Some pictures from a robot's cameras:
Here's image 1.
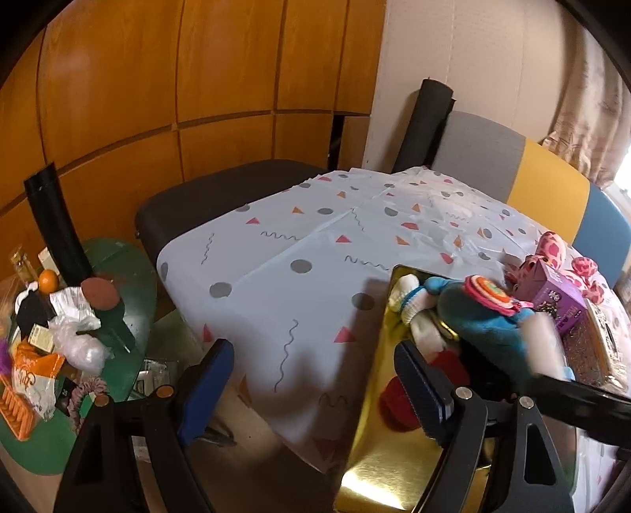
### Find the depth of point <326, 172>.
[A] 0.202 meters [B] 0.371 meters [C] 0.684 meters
C

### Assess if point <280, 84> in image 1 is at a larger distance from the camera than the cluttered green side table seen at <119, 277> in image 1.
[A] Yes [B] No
A

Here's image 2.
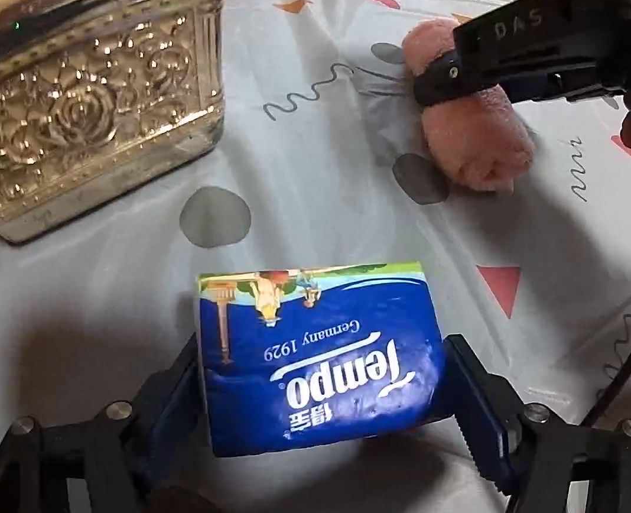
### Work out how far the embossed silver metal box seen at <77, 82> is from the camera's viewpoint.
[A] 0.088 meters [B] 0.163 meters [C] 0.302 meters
A

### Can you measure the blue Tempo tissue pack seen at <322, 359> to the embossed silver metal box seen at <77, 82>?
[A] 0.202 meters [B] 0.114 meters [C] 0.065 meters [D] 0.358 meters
B

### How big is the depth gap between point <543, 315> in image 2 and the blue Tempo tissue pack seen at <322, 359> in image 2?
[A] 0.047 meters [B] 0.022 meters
A

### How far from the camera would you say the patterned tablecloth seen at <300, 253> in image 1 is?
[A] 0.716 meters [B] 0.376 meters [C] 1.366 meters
B

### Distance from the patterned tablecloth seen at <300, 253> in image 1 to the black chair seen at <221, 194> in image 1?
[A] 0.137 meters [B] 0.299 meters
B

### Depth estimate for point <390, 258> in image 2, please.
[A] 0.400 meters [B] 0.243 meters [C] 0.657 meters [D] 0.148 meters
D

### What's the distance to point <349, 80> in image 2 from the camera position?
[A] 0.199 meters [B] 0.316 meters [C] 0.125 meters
A

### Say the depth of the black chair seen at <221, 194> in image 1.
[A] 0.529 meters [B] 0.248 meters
A

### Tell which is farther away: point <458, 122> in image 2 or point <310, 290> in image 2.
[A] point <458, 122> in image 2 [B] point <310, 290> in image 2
A

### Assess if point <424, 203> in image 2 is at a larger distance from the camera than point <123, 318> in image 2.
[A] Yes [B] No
A

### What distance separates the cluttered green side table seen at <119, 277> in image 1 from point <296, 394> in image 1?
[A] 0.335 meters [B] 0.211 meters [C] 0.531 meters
A

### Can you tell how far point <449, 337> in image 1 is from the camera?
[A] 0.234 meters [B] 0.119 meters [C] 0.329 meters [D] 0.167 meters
A

